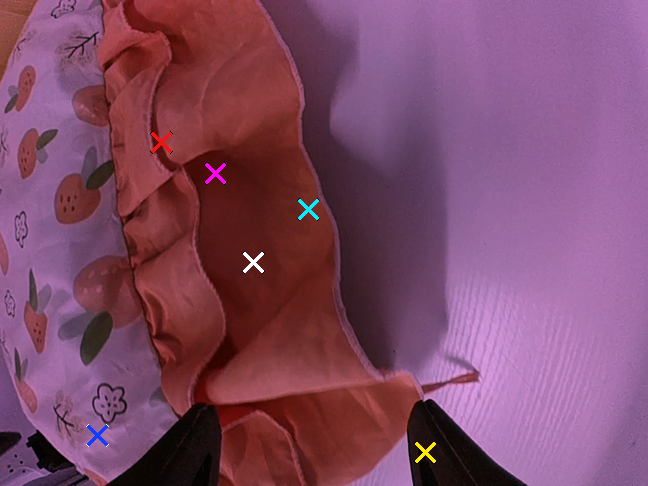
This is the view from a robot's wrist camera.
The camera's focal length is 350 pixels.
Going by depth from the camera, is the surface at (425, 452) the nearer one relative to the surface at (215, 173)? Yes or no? yes
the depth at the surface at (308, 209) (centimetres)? about 18.3cm
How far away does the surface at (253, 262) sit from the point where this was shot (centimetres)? about 17.8cm
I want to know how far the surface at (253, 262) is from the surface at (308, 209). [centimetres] about 4.0cm
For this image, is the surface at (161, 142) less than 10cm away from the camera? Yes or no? no
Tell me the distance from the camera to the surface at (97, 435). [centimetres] about 16.7cm
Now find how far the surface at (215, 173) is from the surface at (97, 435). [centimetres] about 18.1cm
